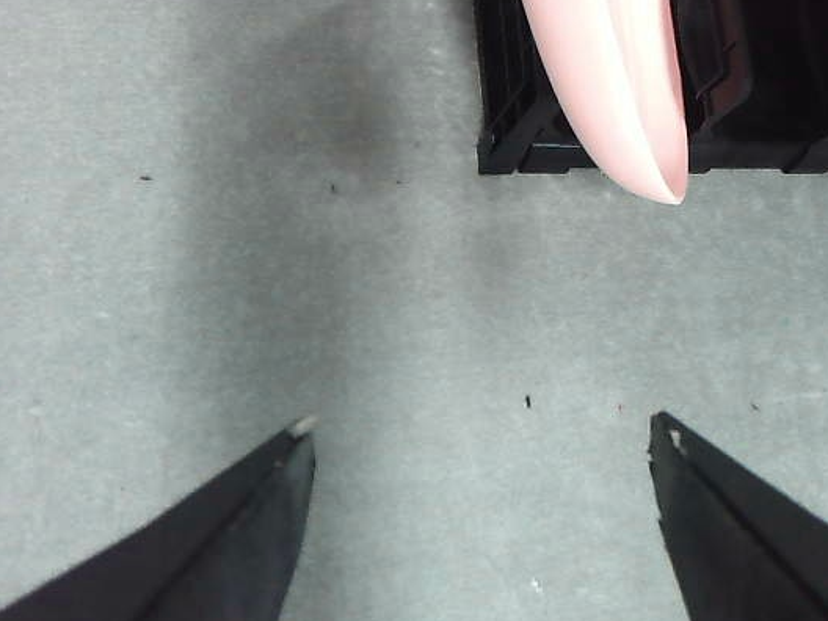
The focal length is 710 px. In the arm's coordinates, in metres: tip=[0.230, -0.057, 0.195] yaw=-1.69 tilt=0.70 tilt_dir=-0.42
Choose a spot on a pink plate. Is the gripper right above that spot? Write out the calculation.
Pink plate: at (598, 32)
Going straight down, the gripper lands at: (380, 471)
Error right in the picture ≈ 0.037 m
Error up in the picture ≈ 0.108 m
Picture right, in the arm's axes = (cos(yaw), sin(yaw)) = (cos(-1.69), sin(-1.69)) = (-0.119, -0.993)
Picture up, in the arm's axes = (-sin(yaw), cos(yaw)) = (0.993, -0.119)
Move = error right × picture right + error up × picture up = 0.037 × (-0.119, -0.993) + 0.108 × (0.993, -0.119) = (0.103, -0.050) m
Target = tip + move = (0.230, -0.057) + (0.103, -0.050) = (0.333, -0.107) m
Length of the move = √(0.103² + (-0.050)²) = 0.114 m
Lined up (within 0.02 m)? 0.114 ≥ 0.02, so no
